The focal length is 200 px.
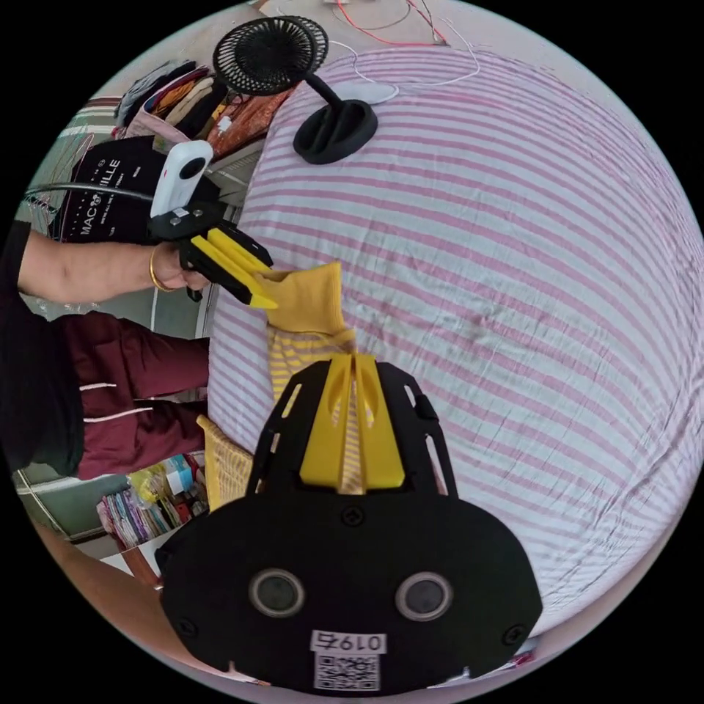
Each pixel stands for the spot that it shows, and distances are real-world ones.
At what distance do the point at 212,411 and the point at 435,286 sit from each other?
68.0 cm

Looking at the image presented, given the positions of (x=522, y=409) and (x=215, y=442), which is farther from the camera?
(x=215, y=442)

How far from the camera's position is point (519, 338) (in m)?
0.241

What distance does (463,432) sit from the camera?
0.297m

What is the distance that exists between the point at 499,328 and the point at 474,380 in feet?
0.289

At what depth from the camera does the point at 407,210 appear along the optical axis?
0.283 meters

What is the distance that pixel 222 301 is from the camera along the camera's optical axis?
45.7 centimetres

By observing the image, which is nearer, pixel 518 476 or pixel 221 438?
pixel 518 476

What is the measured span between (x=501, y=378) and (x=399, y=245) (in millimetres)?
263

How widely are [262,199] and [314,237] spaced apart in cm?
22.4

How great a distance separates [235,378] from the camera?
47.0 centimetres

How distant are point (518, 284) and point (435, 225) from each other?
154 millimetres

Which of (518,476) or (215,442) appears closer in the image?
(518,476)

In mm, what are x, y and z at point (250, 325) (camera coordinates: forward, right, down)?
(428, -242, -76)

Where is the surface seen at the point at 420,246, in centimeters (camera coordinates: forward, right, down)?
(28.6, 10.1, -17.6)

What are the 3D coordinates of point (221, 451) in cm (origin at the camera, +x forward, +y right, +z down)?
(52.4, -42.3, 29.2)

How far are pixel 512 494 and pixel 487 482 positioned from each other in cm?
6.6

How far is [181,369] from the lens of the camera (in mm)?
502

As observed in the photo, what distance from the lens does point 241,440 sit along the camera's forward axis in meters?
0.500

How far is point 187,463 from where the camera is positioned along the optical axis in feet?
4.211

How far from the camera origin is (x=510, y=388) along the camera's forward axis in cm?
25.6

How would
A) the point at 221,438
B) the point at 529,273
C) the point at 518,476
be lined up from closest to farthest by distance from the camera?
the point at 529,273, the point at 518,476, the point at 221,438

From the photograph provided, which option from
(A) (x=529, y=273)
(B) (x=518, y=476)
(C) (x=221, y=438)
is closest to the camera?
(A) (x=529, y=273)
